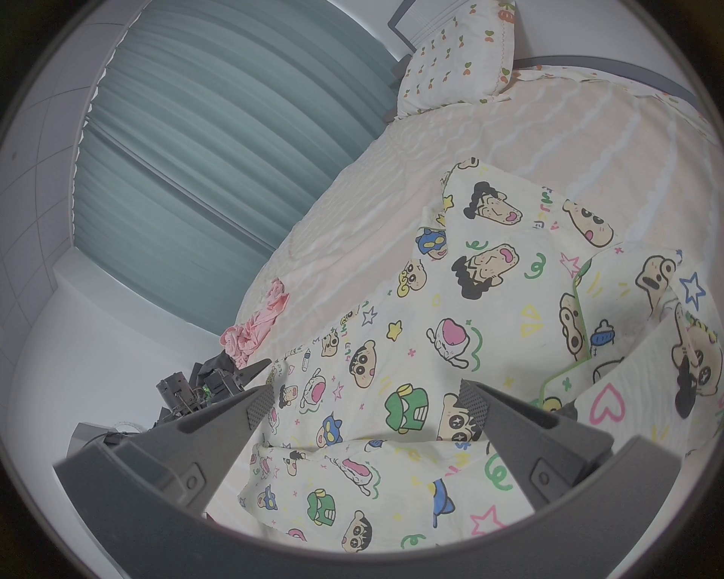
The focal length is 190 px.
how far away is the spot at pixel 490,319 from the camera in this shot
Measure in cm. 13.8 centimeters
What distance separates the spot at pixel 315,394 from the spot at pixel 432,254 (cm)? 24.7 centimeters
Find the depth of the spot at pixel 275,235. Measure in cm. 149.0 centimeters
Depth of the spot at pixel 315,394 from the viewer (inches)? 10.3 inches
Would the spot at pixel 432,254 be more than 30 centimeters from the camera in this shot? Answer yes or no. no
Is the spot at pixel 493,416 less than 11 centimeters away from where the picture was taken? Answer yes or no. yes
